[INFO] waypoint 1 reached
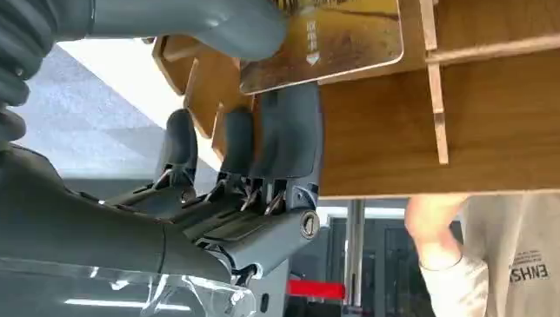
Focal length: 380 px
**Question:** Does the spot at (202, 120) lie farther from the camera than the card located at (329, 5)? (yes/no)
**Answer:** yes

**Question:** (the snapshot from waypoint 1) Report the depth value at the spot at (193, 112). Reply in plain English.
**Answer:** It's about 6.5 in away.

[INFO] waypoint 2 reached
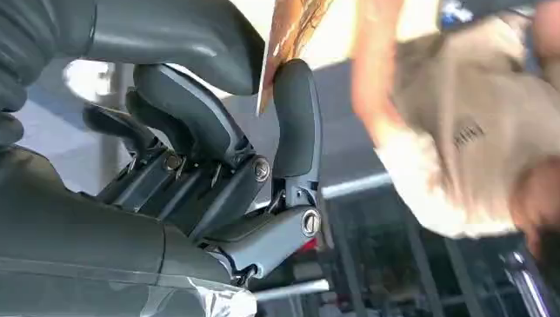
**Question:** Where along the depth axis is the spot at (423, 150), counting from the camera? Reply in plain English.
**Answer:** I'd say 26.9 in.

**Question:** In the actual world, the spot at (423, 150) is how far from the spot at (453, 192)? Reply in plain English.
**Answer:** About 4.1 in, straight-line.

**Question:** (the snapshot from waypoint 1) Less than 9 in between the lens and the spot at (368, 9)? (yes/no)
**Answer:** yes

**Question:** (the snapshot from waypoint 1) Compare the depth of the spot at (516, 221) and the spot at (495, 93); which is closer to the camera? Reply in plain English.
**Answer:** Closer: the spot at (495, 93)

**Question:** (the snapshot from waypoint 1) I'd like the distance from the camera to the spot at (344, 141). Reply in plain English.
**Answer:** Estimated at 7.0 in.

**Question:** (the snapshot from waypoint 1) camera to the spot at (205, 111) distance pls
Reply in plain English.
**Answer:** Somewhere near 6.7 in.

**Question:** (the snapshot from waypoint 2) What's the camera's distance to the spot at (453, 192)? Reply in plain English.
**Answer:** Roughly 27.9 in from the viewpoint.

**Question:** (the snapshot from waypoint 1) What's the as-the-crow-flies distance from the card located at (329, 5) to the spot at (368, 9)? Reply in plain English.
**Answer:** Looks like 0.5 in.

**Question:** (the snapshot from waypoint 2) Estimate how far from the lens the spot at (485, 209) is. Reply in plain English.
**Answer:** Its depth is about 27.3 in.

